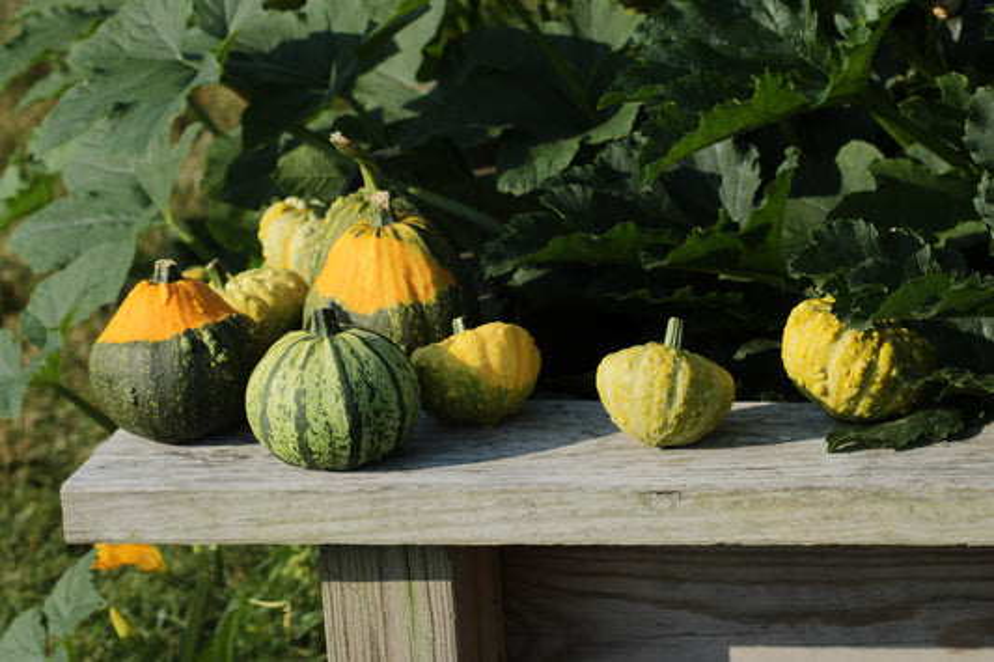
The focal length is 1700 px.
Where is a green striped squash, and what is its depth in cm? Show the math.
Location: (332, 396)
Endpoints: (247, 401), (420, 390)
Size in pixels = sqrt((420 - 247)**2 + (401 - 390)**2) = 173 px
Physical size ~ 10.3 cm
Depth = focal length * physical size / size in pixels = 1700 * 10.3 / 173 = 101.2 cm
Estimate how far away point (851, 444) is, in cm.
102.8
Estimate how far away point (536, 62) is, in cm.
136.5
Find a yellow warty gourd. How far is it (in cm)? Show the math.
Location: (853, 362)
Endpoints: (784, 338), (920, 388)
Size in pixels = sqrt((920 - 784)**2 + (388 - 338)**2) = 145 px
Physical size ~ 8.7 cm
Depth = focal length * physical size / size in pixels = 1700 * 8.7 / 145 = 102.0 cm
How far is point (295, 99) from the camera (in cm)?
130.0
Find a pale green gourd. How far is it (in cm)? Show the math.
Location: (664, 390)
Endpoints: (597, 379), (731, 401)
Size in pixels = sqrt((731 - 597)**2 + (401 - 379)**2) = 136 px
Physical size ~ 8.1 cm
Depth = focal length * physical size / size in pixels = 1700 * 8.1 / 136 = 101.2 cm
